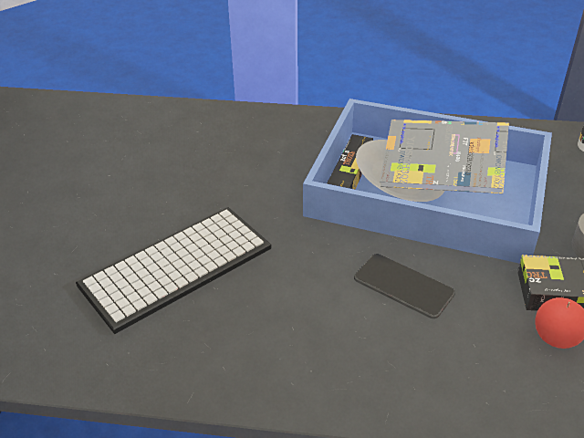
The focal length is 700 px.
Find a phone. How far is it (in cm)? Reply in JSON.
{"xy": [405, 286], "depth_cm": 112.7}
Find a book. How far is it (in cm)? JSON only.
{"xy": [445, 156], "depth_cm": 125.3}
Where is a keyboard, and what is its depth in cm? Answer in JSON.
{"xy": [171, 268], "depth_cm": 115.0}
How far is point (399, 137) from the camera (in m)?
1.300
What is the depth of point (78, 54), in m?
3.373
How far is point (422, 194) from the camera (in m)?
1.295
